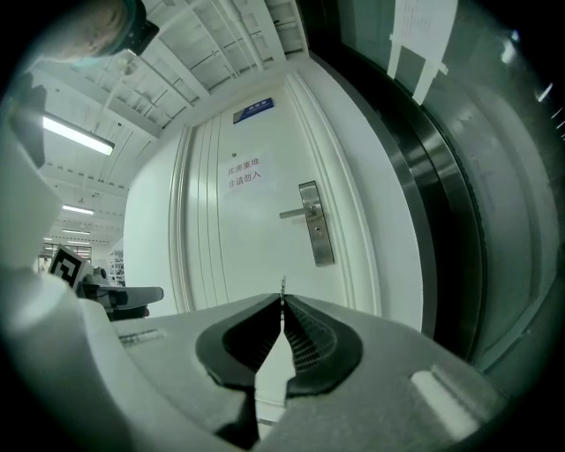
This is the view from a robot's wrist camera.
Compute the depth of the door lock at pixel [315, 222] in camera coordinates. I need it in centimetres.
Maybe 49.7 cm.

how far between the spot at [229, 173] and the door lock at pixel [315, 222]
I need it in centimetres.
Around 53.6 cm.

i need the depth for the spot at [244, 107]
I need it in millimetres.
It's about 751 mm away.

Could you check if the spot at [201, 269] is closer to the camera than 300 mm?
No.

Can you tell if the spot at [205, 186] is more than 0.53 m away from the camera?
Yes.

